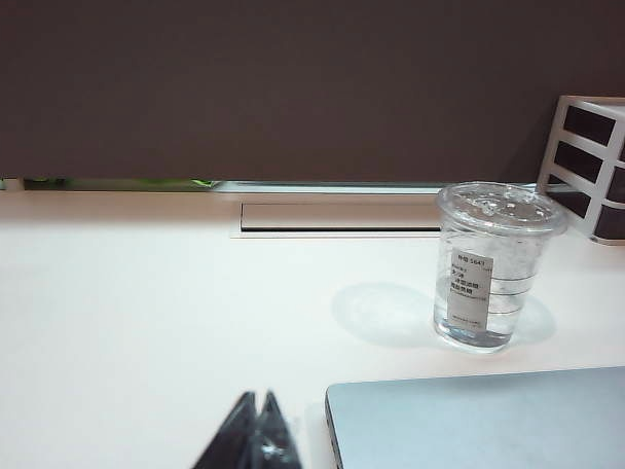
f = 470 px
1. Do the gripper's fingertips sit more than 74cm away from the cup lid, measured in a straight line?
No
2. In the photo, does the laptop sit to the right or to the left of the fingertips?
right
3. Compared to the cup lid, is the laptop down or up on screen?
down
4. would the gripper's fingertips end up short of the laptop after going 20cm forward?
No
